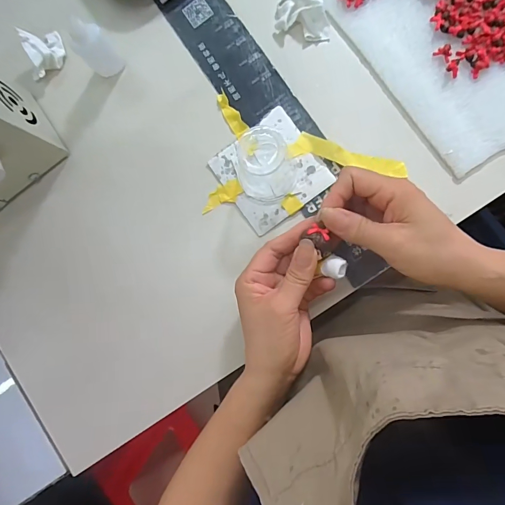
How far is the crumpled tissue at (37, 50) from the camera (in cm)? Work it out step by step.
Endpoints: (16, 27), (36, 80)
Physical size ≈ 5.8 cm
Apparent size = √((36 - 16)² + (80 - 27)²) = 57 px
Focal length ≈ 360 px
Distance = focal length × physical size / apparent size = 360 × 5.8 / 57 = 36.6 cm
